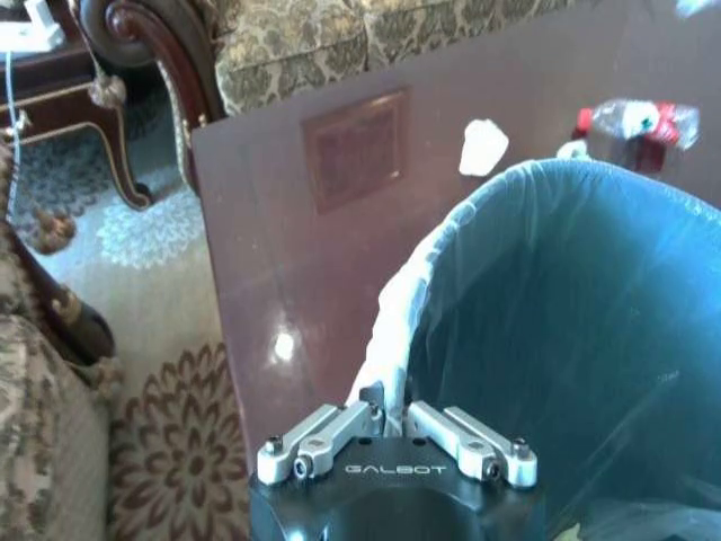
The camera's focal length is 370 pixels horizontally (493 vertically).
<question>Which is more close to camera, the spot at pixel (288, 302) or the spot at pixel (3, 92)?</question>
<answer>Comparing the spot at pixel (288, 302) with the spot at pixel (3, 92), the nearer to the camera is the spot at pixel (288, 302).</answer>
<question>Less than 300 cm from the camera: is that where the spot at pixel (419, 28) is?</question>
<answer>yes</answer>
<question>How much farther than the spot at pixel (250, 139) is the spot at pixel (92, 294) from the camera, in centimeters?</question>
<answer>Behind the spot at pixel (250, 139), at a greater camera distance, sits the spot at pixel (92, 294), by 42.7 cm.</answer>
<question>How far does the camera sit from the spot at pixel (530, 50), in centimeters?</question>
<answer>The range from the camera to the spot at pixel (530, 50) is 100.8 cm.</answer>
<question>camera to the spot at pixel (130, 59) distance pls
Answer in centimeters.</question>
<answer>From the viewpoint of this photo, the spot at pixel (130, 59) is 109.6 cm away.</answer>
